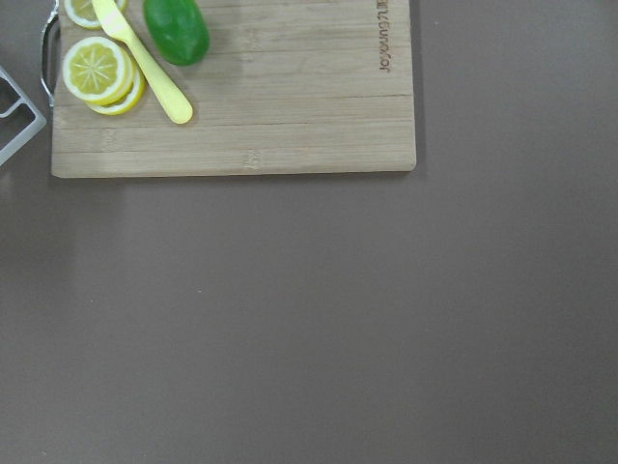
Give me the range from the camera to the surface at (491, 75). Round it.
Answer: Estimated at 41 cm.
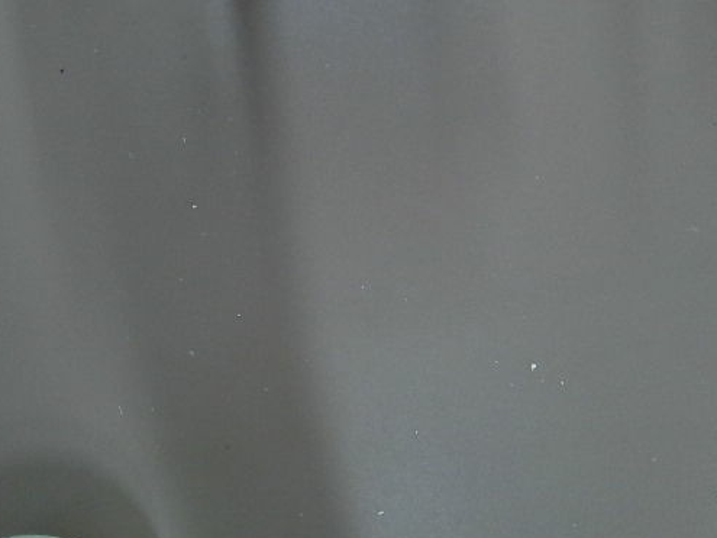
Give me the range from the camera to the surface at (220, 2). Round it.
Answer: Estimated at 36 cm.
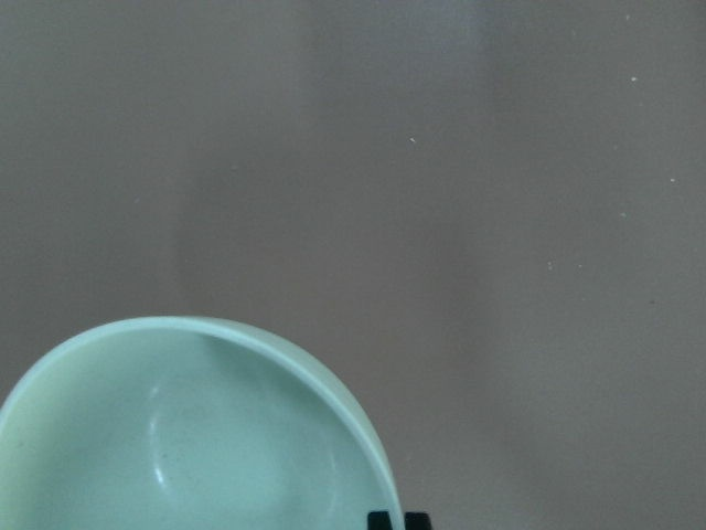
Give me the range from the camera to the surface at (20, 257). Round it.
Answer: Estimated at 39 cm.
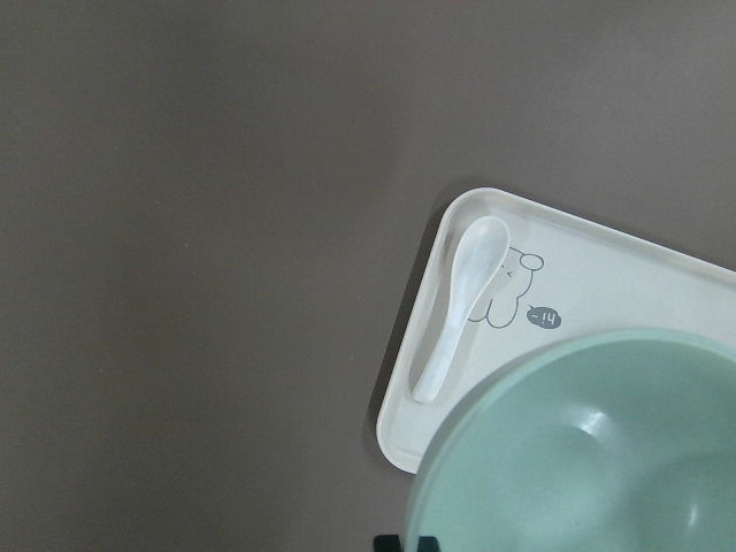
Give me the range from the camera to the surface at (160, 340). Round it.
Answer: Estimated at 38 cm.
